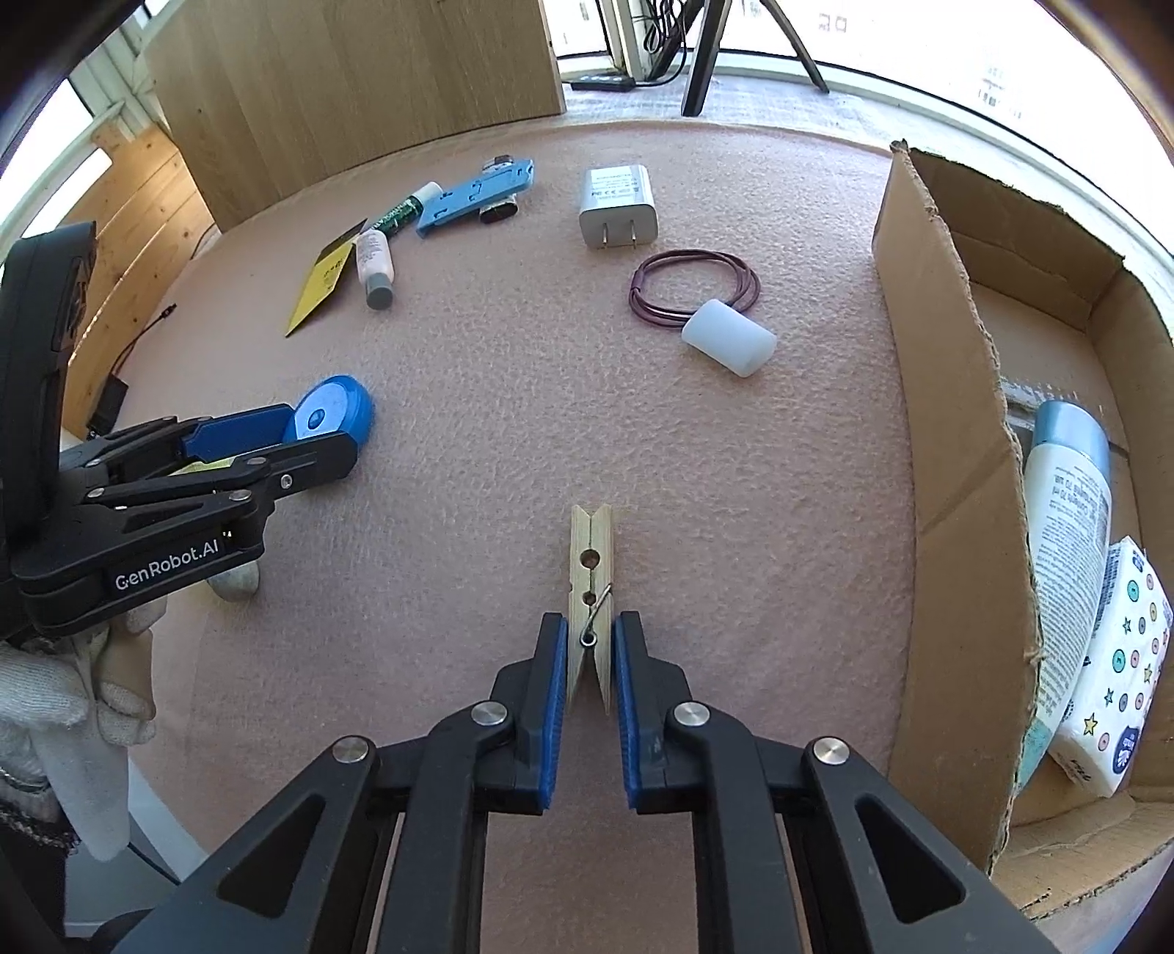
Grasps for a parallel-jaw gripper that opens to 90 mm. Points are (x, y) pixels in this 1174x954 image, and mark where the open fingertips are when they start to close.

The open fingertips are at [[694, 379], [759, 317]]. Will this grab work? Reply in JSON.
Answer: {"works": true}

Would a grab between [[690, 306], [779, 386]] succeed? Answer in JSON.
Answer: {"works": true}

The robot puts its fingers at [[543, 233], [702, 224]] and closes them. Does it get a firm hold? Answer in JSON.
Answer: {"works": true}

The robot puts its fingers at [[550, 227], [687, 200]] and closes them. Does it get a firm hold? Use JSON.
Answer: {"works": true}

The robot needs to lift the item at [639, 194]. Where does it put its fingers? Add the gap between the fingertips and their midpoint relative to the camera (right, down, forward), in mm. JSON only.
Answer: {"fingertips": [[566, 220], [675, 208]], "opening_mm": 56, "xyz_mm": [16, -150, 194]}

